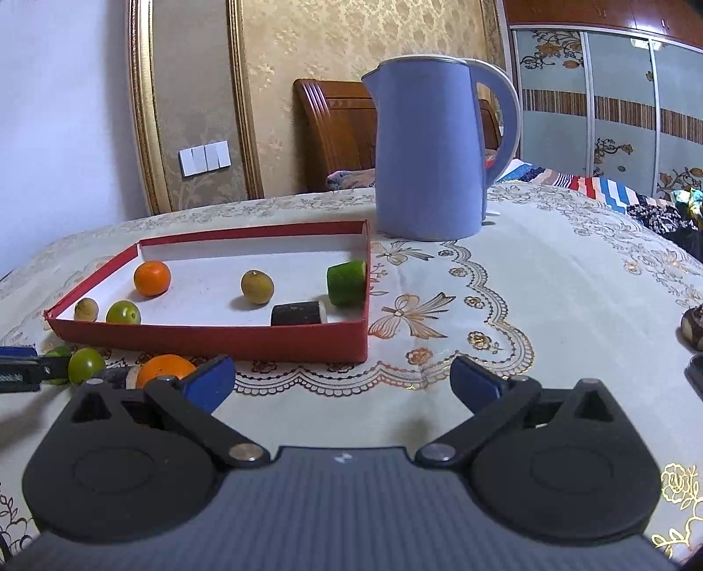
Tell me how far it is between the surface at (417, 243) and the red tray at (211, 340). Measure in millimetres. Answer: 265 mm
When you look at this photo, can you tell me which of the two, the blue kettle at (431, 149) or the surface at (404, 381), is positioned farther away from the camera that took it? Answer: The blue kettle at (431, 149)
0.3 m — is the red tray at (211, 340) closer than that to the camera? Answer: Yep
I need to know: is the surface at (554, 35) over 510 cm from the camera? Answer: Nope
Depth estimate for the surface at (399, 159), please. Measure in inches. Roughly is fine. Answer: 15 in
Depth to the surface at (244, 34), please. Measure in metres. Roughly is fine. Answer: 0.94 m
